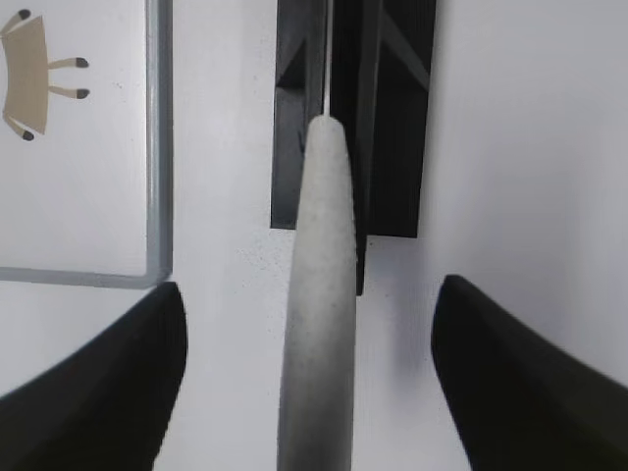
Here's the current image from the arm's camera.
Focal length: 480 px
<question>offset fingertips→the holder near <392, 118>, gripper frame, all three axes
Measure in centimetres. Count left and down and forward as positive.</question>
<answer>[-4, -2, +14]</answer>
<question>how far is the hand from the knife handle near <320, 294> at the finger tips
Measure in centimetres.</question>
<answer>1</answer>
